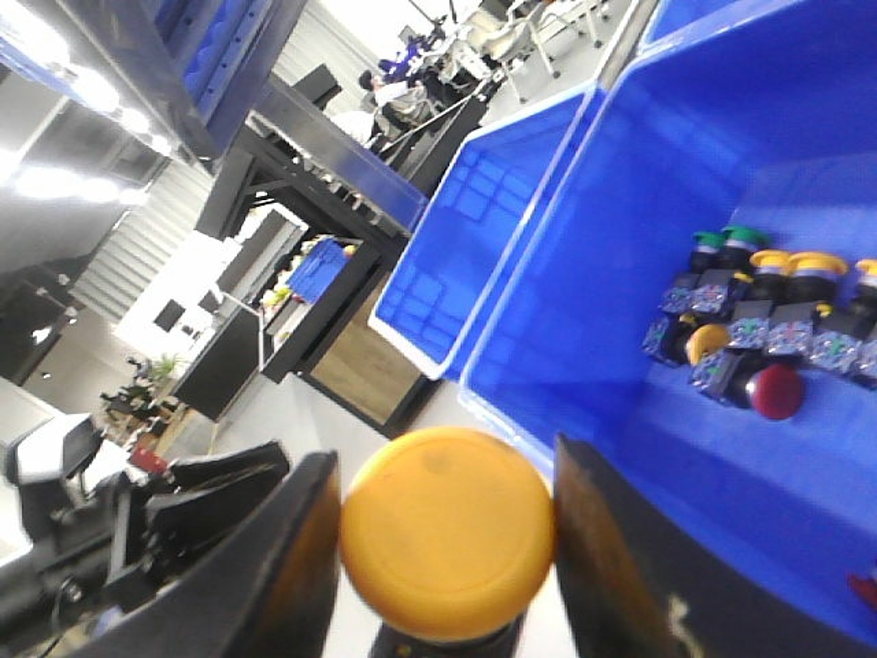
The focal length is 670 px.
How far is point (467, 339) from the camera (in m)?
0.639
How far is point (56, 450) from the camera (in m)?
0.375
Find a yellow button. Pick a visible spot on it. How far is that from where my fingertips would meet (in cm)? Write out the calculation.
Where the fingertips would meet: pixel (447, 497), depth ≈ 11.7 cm
Yellow button: pixel (448, 517), depth ≈ 10.6 cm
Forward = object depth - fingertip depth = 10.6 - 11.7 = -1.1 cm
Right of the fingertips ≈ 0.0 cm
Down from the fingertips ≈ 0.0 cm
Distance = √(forward² + right² + down²) = √((-1.1)² + 0.0² + 0.0²) = 1.1 cm
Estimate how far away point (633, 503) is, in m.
0.092
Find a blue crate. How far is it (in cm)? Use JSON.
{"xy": [483, 213], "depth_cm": 102.2}
